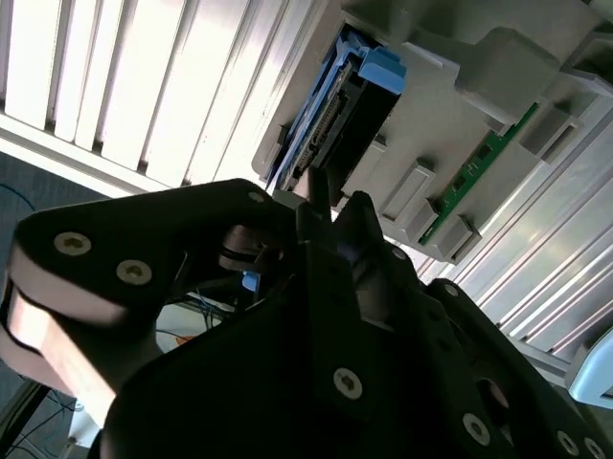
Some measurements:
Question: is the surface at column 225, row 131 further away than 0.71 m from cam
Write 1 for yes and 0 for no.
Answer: 0

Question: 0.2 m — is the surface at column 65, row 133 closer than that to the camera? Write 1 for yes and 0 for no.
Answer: 0

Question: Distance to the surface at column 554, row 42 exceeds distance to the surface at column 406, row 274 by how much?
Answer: 0.144 m

